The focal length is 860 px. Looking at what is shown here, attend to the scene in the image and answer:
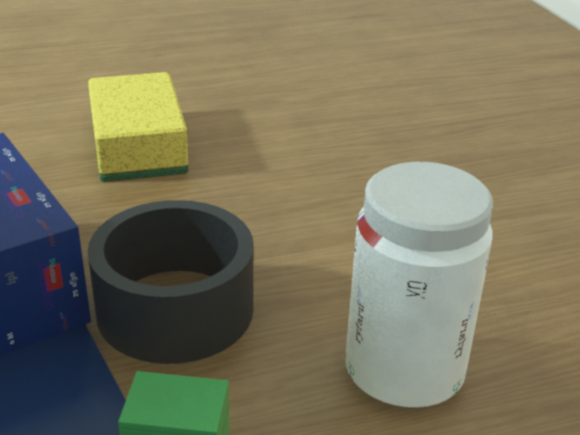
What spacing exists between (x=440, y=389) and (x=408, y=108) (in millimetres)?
352

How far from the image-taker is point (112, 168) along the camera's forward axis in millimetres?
628

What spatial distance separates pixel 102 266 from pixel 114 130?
0.17m

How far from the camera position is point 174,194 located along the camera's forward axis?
0.62 m

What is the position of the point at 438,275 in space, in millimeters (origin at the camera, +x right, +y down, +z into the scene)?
(69, 27, 400)

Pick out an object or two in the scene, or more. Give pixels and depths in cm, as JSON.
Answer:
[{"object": "block", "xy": [175, 431], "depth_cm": 37.5}, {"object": "jar", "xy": [417, 282], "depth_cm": 40.3}, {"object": "sponge", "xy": [138, 127], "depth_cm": 62.4}]

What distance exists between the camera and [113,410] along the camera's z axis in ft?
1.46

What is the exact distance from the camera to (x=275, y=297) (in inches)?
20.80

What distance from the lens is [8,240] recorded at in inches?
17.68

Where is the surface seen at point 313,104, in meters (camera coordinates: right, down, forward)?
(0.020, -0.098, 0.748)

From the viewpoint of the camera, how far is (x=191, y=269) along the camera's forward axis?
54.6 cm

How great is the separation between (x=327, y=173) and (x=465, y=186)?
0.24 m

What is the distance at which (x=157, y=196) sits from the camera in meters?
0.62

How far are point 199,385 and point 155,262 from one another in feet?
0.52

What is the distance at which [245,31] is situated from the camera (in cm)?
88.2
